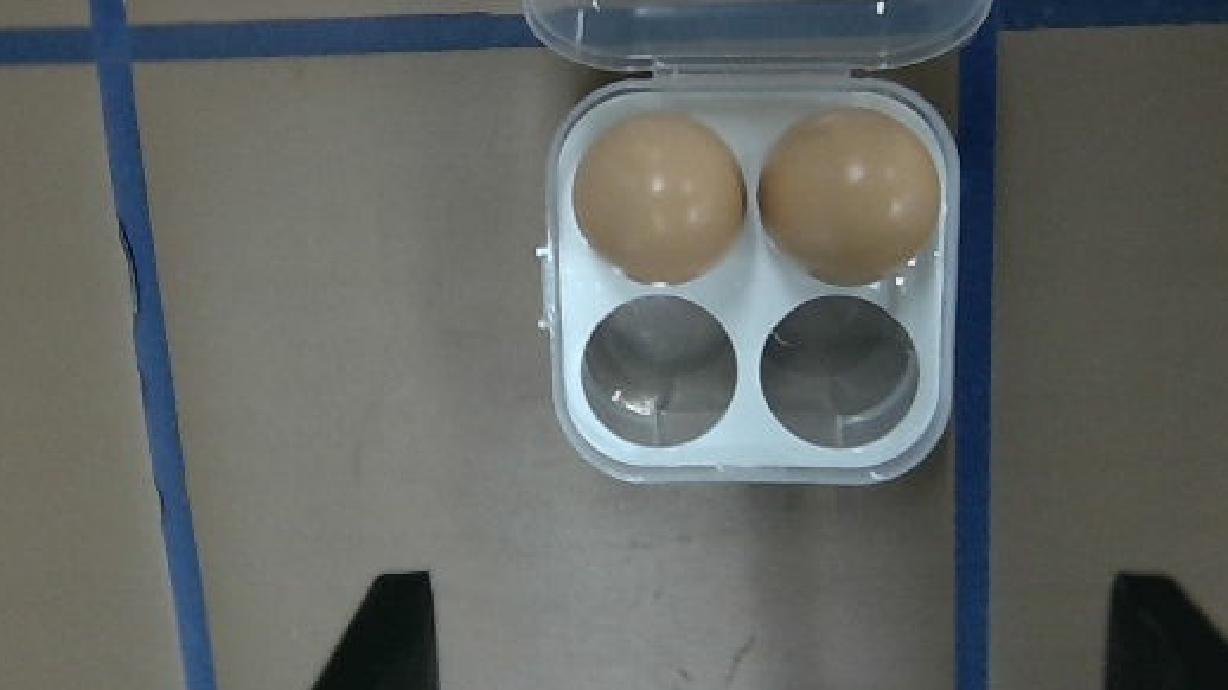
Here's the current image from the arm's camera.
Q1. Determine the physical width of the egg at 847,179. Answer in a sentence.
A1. Edge to edge, the egg at 847,179 spans 4.0 cm.

